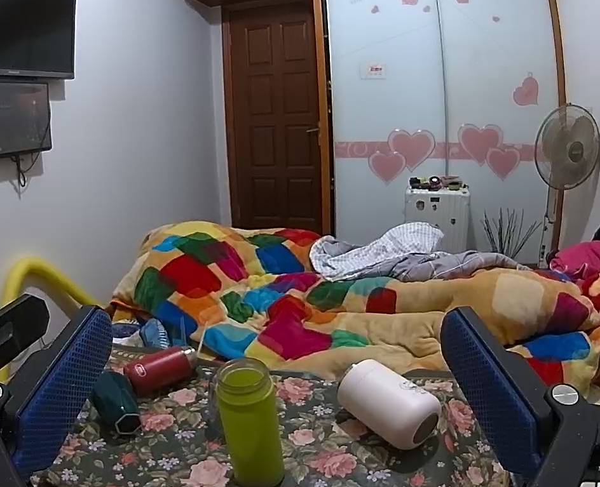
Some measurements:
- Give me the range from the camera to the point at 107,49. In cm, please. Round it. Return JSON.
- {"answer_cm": 172}
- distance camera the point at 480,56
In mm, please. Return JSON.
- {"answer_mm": 1977}
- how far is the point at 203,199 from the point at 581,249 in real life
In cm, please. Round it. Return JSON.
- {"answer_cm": 260}
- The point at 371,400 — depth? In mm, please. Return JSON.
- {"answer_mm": 486}
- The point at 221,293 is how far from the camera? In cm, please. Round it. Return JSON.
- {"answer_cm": 109}
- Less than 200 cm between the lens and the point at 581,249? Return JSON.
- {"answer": true}
